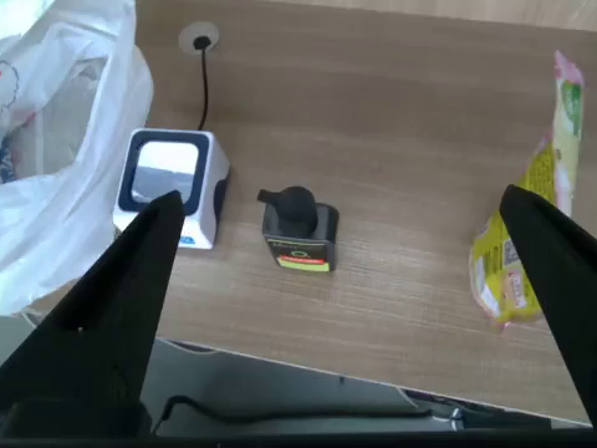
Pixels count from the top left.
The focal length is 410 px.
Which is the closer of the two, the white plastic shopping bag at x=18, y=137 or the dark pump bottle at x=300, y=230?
The dark pump bottle is closer to the camera.

